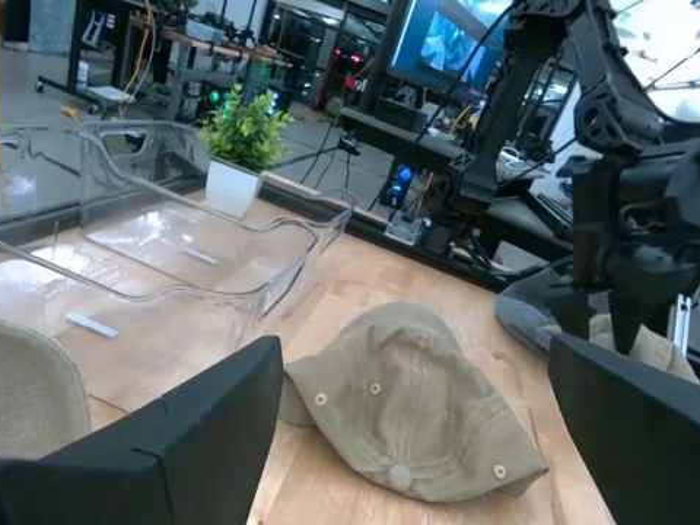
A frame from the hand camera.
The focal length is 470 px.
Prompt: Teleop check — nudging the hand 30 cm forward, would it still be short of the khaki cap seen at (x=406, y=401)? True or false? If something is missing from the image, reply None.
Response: false

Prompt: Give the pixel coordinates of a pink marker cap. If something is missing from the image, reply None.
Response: None

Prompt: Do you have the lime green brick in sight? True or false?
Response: false

